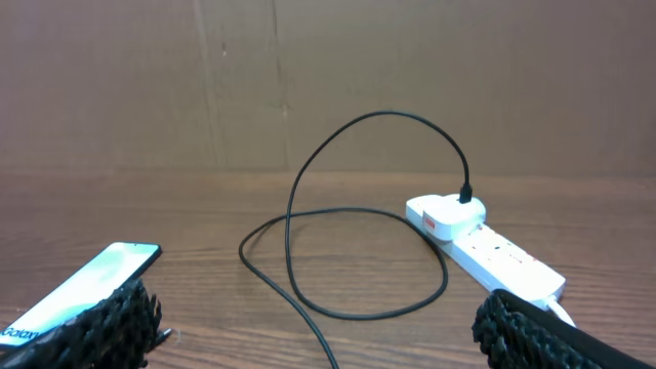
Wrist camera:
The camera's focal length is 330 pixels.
[request] Is the phone right of the gripper or left of it?
[reply] Left.
[request] How much approach distance remains between the fingertips and the phone? Give it in m.
[reply] 0.255 m.
